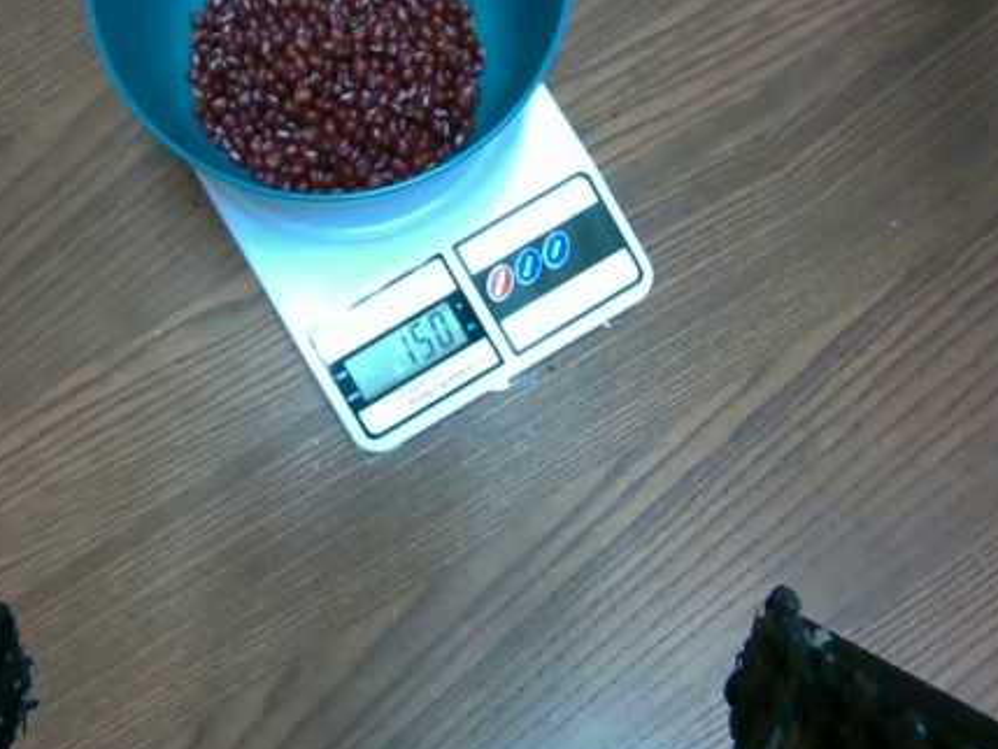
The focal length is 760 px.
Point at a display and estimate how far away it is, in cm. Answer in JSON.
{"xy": [431, 338], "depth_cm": 33.3}
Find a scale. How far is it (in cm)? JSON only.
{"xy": [436, 282], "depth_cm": 33.0}
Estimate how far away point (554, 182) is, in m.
0.33
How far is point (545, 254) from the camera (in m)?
0.33
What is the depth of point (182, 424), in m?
0.35
